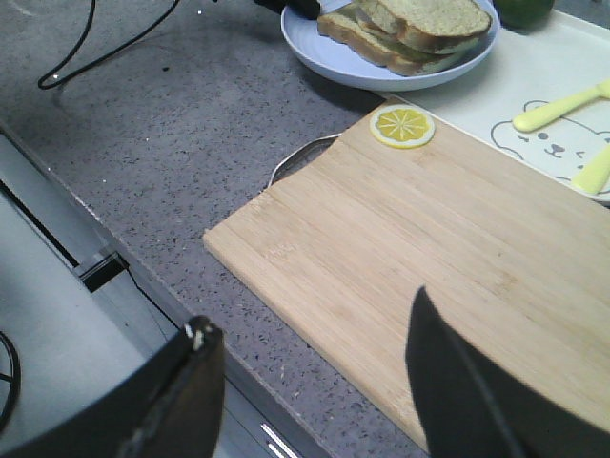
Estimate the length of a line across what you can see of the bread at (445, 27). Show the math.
Actual size: about 12.3 cm
Edges: (364, 27), (489, 27)
Size in the image = 489 - 364 = 125 px
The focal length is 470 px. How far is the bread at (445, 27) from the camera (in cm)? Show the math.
Depth = focal length * actual size / size in the image = 470 * 12.3 / 125 = 46.2 cm
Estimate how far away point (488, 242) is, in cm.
34.9
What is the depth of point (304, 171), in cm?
39.8
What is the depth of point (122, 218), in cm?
38.9
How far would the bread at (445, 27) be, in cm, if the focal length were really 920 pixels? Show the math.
Depth = focal length * actual size / size in the image = 920 * 12.3 / 125 = 90.5 cm
